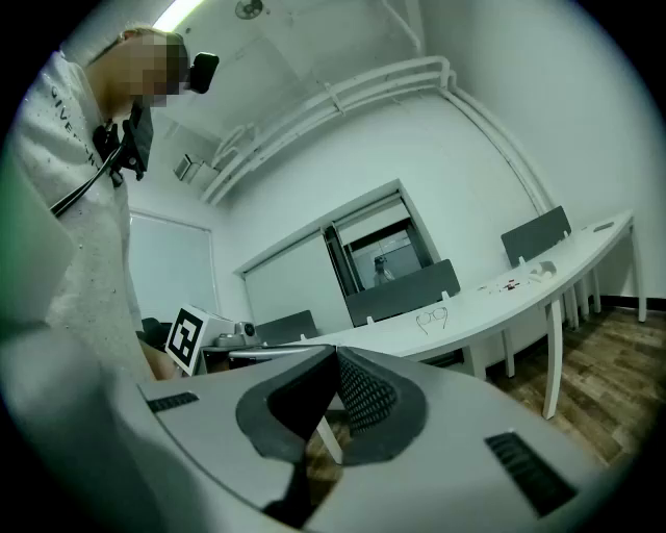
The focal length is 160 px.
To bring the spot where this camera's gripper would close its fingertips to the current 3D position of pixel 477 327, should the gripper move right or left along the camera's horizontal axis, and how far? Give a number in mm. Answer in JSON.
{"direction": "right", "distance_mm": 511}

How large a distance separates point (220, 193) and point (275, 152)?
0.961 m

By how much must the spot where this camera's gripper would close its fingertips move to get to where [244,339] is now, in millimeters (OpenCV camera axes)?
(-110, 40, 67)

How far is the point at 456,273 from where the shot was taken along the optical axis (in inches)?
39.71

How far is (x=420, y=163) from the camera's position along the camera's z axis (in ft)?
3.821

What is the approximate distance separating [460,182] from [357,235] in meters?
1.061

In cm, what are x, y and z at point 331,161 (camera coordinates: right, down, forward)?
(-4.6, -113.4, 151.1)

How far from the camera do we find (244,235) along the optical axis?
6.251 feet

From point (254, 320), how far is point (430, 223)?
2256 millimetres

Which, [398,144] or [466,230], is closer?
[466,230]

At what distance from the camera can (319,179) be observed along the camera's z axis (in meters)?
1.535

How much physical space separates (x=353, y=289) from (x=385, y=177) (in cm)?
110.3

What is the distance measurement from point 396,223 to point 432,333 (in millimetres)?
1147

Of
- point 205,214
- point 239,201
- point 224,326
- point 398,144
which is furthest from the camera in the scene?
point 239,201

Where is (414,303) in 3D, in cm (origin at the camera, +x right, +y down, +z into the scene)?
(56.5, 26.0, 104.3)

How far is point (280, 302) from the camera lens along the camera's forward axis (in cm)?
176.7

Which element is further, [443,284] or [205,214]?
[205,214]

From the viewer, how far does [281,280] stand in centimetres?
178.1

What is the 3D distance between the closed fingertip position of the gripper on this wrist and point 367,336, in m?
0.886

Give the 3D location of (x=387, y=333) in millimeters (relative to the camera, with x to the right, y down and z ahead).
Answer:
(288, 369, 812)

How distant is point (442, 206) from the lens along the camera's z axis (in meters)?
1.081

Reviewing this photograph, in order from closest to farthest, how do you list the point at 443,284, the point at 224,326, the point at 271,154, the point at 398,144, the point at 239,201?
the point at 224,326 < the point at 443,284 < the point at 398,144 < the point at 271,154 < the point at 239,201

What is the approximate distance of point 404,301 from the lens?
1.074 meters

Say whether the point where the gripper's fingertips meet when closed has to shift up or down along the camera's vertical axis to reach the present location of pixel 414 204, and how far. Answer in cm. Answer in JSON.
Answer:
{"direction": "up", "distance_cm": 56.9}

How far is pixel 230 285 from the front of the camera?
183.6 cm

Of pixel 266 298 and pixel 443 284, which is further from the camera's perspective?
pixel 266 298

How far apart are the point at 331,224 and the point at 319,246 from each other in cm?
26.2
